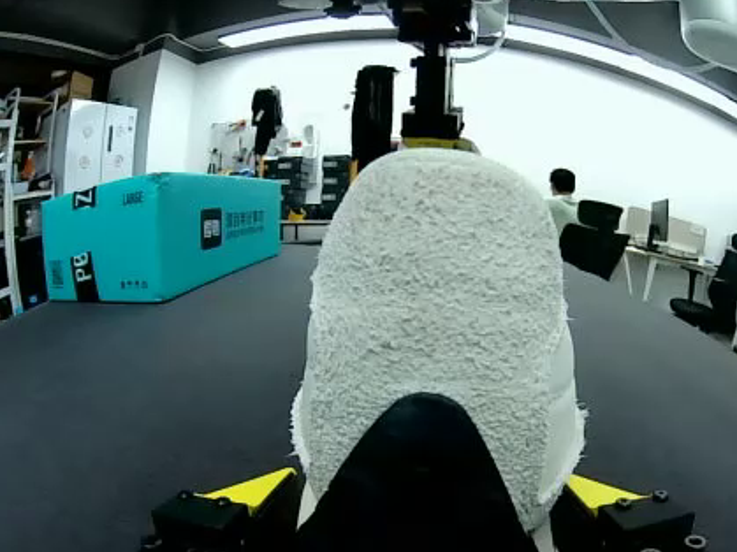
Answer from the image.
<question>From the camera, how far is the spot at 368,21, in centimeters?</question>
<answer>approx. 261.6 centimeters</answer>
<question>Along the viewing direction, how far away is the spot at 335,401, in centimeters?</question>
<answer>approx. 8.1 centimeters</answer>
<question>Is it the spot at 525,326 or the spot at 572,116 that's closer to the camera?</question>
<answer>the spot at 525,326</answer>
<question>Range to the spot at 173,299, in centimeters?</question>
<answer>approx. 42.6 centimeters</answer>
<question>Is the spot at 282,394 less than 30 centimeters from the camera? Yes or no?</question>
<answer>yes</answer>
<question>How far does the spot at 324,385 lie from the point of view of this shot, in centimeters?</question>
<answer>approx. 8.2 centimeters</answer>
<question>The spot at 335,401 is how far from the spot at 173,299, in centimeters?</question>
<answer>approx. 42.1 centimeters</answer>
